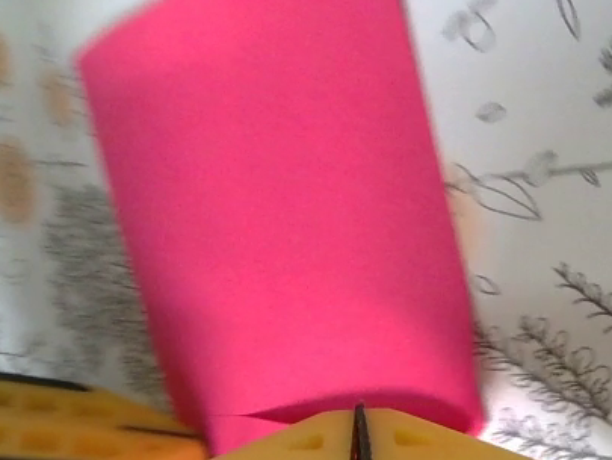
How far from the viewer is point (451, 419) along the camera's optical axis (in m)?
0.111

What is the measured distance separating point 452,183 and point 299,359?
5.4 cm

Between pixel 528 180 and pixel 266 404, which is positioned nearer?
pixel 528 180

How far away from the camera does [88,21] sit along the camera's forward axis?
0.524 ft

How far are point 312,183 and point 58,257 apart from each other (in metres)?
0.108

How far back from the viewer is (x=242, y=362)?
14.3 cm

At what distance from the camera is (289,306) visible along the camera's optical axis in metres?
0.131

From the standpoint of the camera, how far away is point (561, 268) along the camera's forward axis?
9.3 centimetres

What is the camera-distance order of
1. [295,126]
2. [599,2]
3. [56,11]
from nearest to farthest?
[599,2] < [295,126] < [56,11]

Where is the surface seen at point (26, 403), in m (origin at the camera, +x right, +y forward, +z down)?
(-0.069, 0.152, 0.043)

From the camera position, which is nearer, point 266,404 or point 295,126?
point 295,126

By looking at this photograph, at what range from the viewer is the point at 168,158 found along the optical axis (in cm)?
14.5

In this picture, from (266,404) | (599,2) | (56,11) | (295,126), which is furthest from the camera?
(56,11)

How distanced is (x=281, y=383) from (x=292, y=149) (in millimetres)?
54

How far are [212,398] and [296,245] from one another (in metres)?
0.052

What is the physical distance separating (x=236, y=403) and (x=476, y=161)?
86mm

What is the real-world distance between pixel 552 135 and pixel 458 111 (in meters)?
0.017

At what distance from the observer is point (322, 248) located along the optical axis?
122 mm

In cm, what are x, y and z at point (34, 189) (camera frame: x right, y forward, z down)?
(-8.6, 19.3, -1.3)

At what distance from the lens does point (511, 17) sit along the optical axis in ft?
0.298

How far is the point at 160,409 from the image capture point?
171 mm

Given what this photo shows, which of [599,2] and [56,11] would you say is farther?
[56,11]

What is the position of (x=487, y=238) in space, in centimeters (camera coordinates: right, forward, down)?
(3.2, 10.1, 0.1)
